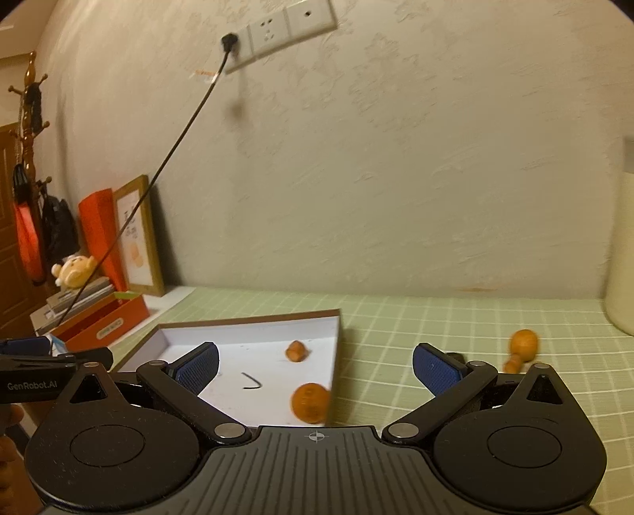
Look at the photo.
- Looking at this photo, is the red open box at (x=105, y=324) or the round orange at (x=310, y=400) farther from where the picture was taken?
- The red open box.
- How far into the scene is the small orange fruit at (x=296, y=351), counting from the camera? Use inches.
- 14.8 inches.
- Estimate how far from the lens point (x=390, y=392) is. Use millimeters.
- 298 millimeters.
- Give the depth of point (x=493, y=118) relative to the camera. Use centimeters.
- 33.2 centimeters.
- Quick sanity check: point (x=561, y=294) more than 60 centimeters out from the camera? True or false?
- False.
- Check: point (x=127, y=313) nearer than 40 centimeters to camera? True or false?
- False.
